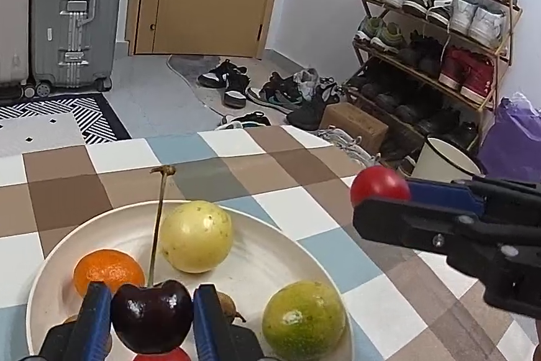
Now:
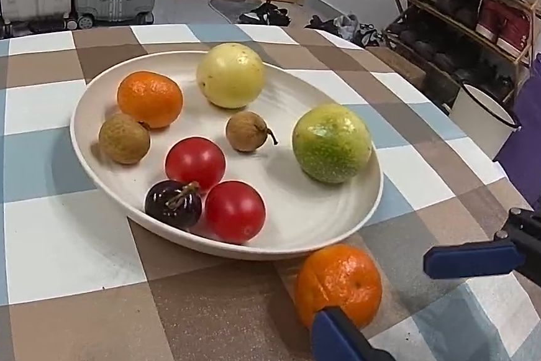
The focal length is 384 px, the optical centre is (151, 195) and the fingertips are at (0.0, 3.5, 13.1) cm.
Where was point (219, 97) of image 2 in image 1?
[184, 265]
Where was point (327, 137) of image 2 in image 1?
[300, 328]
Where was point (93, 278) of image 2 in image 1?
out of view
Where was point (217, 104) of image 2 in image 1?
[182, 270]
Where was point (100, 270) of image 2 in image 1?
out of view
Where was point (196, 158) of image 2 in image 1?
out of view
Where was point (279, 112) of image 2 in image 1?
[248, 265]
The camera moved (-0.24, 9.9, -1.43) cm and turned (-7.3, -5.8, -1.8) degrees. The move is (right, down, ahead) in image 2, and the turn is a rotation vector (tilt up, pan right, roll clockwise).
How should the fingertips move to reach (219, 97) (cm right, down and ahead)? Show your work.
Same point in image 1: (184, 265)
Lens distortion: small
With the camera's turn undone = (184, 265) rotated by (7.3, 5.8, 1.8) degrees = (221, 218)
Disparity in y = 218 - 97 = 121 px
Pixels from centre = 218 - 195 = 23 px
Depth = (focal length * move down - pixels from centre * move ahead) / disparity = (384 * 9.9 - 23 * (-1.43)) / 121 = (3801.6 - (-32.89)) / 121 = 3834.49 / 121 = 31.7 cm
Right of the camera ~ 5.8 cm
Down from the camera ~ -8.4 cm
Offset = (right, down, depth) - fingertips = (5.8, -8.4, 31.7) - (0.0, 3.5, 13.1) = (5.8, -11.9, 18.6) cm
Between the fingers? no
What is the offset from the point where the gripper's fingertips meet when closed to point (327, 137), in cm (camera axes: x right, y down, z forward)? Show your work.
Same point in image 1: (300, 328)
Lens distortion: too large to triangulate
Depth by eye ~ 23.9 cm
Right of the camera ~ 11.9 cm
Down from the camera ~ -4.0 cm
Offset = (right, down, depth) - fingertips = (11.9, -4.0, 23.9) - (0.0, 3.5, 13.1) = (11.9, -7.5, 10.8) cm
Between the fingers? no
